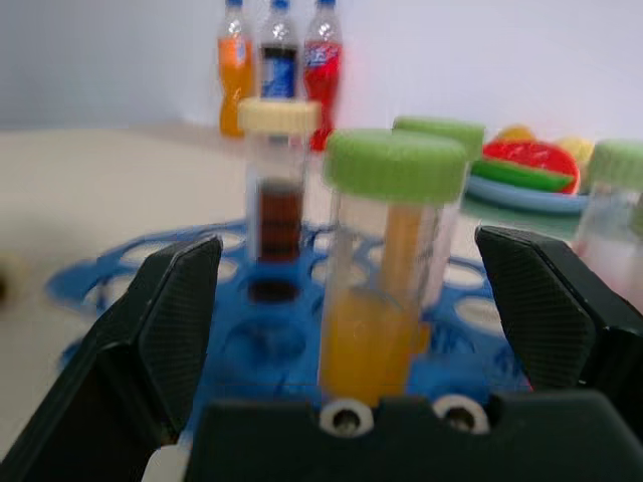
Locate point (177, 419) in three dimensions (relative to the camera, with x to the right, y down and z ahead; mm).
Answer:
(-25, 32, 69)

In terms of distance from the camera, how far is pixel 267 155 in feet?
0.571

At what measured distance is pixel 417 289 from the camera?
104mm

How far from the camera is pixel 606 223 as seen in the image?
136 mm

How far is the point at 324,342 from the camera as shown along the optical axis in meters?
0.120

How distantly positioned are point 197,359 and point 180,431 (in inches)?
0.55

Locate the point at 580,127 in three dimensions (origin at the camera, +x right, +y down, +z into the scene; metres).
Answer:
(0.352, -0.152, 0.535)

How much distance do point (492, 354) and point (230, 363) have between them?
0.295 feet

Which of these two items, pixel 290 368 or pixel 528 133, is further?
pixel 528 133

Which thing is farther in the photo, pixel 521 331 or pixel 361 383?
pixel 361 383

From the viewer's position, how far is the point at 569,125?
1.776 feet

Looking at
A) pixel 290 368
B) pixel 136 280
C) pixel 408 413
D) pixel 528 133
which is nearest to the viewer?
pixel 408 413

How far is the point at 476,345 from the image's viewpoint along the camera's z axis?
0.475ft

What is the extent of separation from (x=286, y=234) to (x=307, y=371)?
0.077 metres

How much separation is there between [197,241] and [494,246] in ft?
0.230

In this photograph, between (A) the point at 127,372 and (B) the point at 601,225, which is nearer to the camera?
(A) the point at 127,372

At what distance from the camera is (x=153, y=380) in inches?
2.45

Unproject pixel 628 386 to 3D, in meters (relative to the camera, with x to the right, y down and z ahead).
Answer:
(0.047, 0.023, 0.061)

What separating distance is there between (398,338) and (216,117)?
0.842 m

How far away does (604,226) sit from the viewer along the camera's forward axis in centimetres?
13.7

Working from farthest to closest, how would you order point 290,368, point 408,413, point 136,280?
point 290,368 > point 136,280 > point 408,413

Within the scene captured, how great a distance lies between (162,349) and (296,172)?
123mm

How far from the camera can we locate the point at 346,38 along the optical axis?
65.8cm
